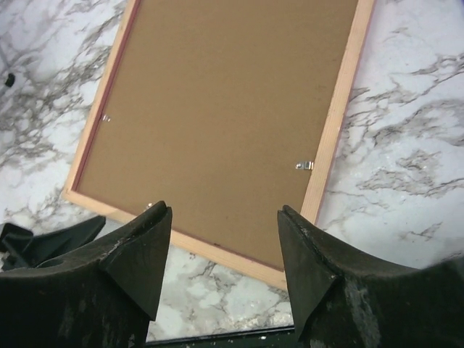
1. does the gripper's pointing line pass within 2 in of the small metal clip at x=305, y=166
Answer yes or no.
no
2. What's the range from the camera to the small metal clip at x=305, y=166 (inches)?
11.1
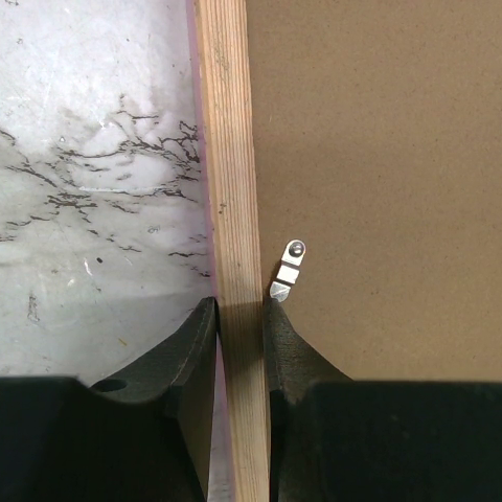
3. does the gripper's pointing line pass within 1.4 in of the small metal clip at x=294, y=251
Answer yes or no.
yes
4. What's the range from the camera to the small metal clip at x=294, y=251 (inches)?
6.0
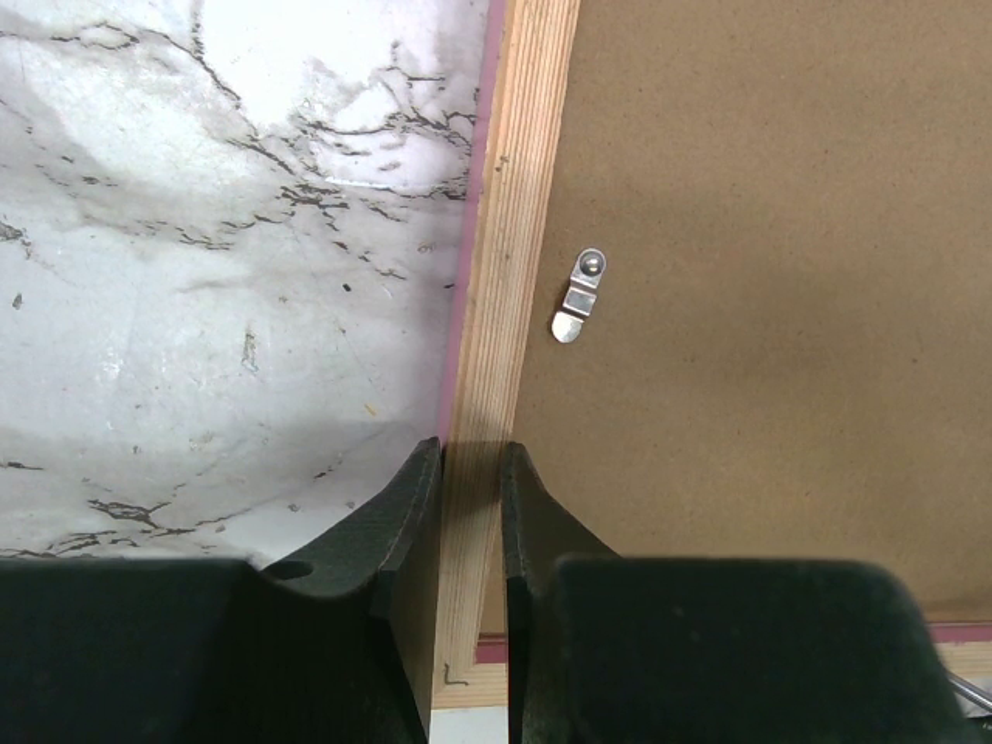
5. What's the range from the camera to the small metal clip at x=591, y=264 (inches)?
5.9
